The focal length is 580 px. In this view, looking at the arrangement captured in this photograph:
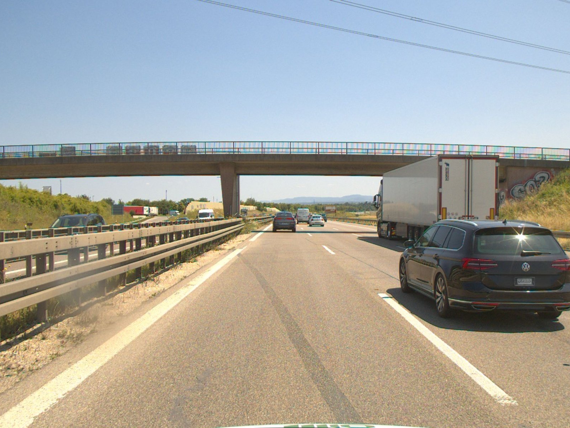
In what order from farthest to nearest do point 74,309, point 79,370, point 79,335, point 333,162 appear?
1. point 333,162
2. point 74,309
3. point 79,335
4. point 79,370

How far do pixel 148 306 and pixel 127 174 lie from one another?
41787 mm

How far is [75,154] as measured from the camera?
59.7 m

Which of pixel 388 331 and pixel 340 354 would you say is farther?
pixel 388 331

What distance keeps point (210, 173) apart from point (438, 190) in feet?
95.0

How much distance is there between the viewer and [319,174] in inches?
1958

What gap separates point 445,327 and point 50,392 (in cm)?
526

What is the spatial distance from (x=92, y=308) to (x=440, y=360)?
5.85 meters

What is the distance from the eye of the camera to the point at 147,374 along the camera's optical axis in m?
5.75

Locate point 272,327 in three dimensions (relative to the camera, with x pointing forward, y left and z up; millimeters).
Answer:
(8113, 171, -1524)

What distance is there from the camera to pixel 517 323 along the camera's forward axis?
6.31 meters

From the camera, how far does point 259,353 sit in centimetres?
666

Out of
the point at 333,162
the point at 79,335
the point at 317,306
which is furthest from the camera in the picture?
the point at 333,162

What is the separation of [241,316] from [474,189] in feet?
54.1

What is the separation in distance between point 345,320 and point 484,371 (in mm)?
3023

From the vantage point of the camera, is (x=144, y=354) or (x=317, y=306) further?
(x=317, y=306)

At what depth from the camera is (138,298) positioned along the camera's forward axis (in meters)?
10.9

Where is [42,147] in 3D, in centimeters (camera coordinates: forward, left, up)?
(4861, 2031, 528)

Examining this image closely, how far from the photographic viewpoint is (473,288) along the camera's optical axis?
7.29 meters

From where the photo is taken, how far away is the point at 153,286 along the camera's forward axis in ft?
41.1

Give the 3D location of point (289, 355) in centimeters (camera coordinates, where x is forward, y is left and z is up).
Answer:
(643, -5, -151)

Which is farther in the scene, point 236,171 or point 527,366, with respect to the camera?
point 236,171

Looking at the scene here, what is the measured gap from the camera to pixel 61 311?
8.05m
